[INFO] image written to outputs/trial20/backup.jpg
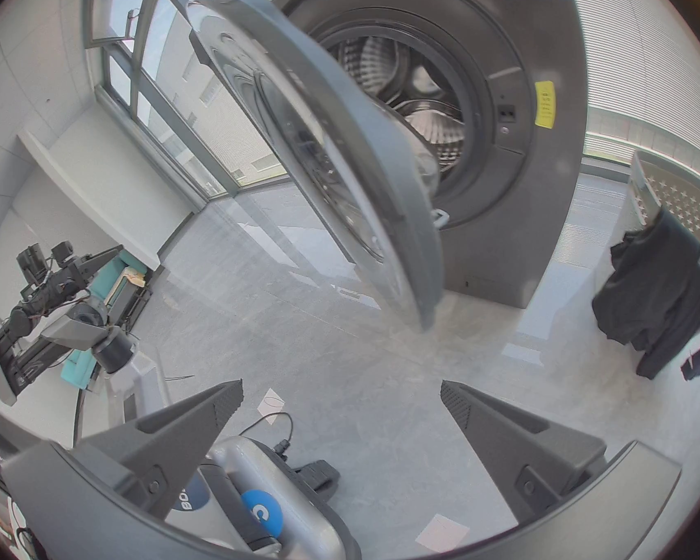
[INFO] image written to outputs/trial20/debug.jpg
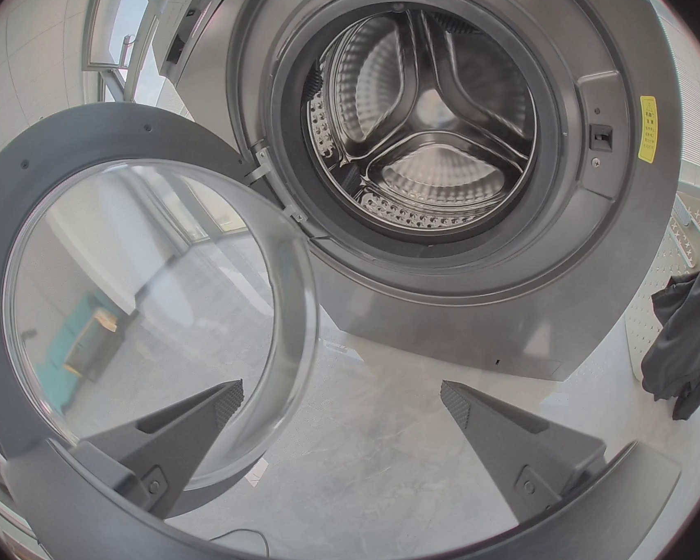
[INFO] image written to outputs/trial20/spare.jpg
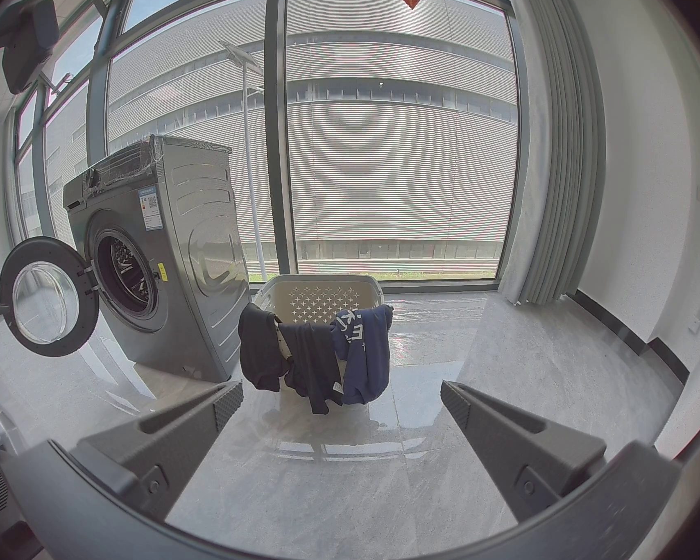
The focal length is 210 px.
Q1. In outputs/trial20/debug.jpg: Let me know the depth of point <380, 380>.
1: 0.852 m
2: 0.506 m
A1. 2: 0.506 m

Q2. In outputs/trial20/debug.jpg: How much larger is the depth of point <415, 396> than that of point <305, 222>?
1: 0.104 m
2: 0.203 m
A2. 1: 0.104 m

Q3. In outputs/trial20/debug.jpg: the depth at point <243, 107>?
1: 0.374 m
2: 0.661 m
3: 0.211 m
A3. 3: 0.211 m

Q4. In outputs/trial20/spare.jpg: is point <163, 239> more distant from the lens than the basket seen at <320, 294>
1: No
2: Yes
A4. 1: No

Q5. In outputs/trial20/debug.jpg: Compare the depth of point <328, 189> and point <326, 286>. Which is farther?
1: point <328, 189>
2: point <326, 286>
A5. 2: point <326, 286>

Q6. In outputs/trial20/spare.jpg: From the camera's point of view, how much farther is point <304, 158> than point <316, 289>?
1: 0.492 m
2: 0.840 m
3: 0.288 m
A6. 3: 0.288 m

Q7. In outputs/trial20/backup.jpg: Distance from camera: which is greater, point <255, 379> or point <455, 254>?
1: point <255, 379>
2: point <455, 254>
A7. 1: point <255, 379>

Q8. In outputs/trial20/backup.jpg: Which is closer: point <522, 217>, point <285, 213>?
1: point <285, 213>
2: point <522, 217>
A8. 2: point <522, 217>

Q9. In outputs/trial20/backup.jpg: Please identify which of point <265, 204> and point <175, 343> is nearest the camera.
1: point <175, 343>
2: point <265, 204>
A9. 1: point <175, 343>

